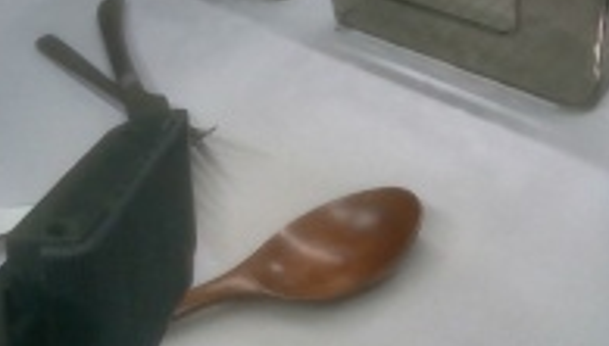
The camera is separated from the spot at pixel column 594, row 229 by 0.250 m.
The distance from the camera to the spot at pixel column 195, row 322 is 0.260 m.
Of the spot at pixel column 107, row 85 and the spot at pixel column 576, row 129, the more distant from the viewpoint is the spot at pixel column 107, row 85.
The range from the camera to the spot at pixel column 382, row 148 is 0.300 m.
